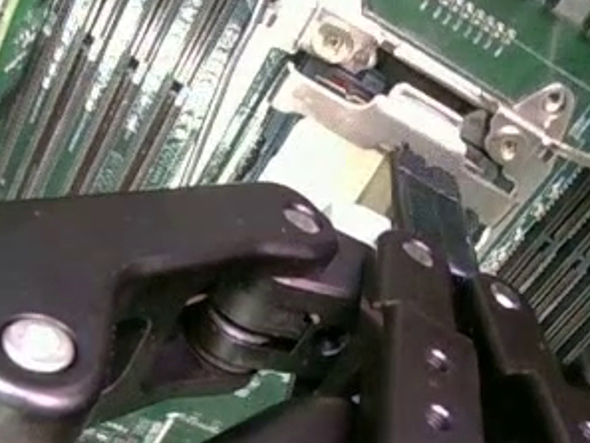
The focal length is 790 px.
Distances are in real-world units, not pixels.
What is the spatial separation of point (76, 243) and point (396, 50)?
3.82 inches

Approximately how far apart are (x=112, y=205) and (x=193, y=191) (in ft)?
0.05

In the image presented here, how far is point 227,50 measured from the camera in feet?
0.56

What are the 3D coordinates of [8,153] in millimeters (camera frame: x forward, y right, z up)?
(183, -65, 15)

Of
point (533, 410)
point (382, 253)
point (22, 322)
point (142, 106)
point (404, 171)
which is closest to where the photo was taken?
point (22, 322)

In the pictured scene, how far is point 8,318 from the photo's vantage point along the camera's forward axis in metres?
0.07

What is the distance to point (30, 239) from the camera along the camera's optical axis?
0.279ft

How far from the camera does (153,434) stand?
0.759 feet

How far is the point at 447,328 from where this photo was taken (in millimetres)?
106

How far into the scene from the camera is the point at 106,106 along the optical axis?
178mm

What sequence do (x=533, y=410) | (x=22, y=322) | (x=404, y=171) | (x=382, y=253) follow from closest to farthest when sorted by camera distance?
(x=22, y=322) → (x=533, y=410) → (x=382, y=253) → (x=404, y=171)

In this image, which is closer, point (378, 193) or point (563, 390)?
point (563, 390)

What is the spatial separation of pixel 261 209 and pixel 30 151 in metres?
0.09

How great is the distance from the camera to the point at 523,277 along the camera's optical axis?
0.646 feet

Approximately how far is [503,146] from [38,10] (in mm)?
101

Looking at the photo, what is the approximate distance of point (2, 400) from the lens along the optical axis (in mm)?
67

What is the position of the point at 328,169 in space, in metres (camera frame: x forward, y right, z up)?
(0.177, 0.008, 0.011)

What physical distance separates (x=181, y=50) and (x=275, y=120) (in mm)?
25

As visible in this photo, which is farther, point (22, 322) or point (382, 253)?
point (382, 253)

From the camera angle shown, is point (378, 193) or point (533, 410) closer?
point (533, 410)

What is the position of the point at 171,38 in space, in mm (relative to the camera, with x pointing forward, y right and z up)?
(170, -26, 39)

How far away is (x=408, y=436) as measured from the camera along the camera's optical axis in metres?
0.08

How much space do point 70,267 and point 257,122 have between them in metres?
0.10
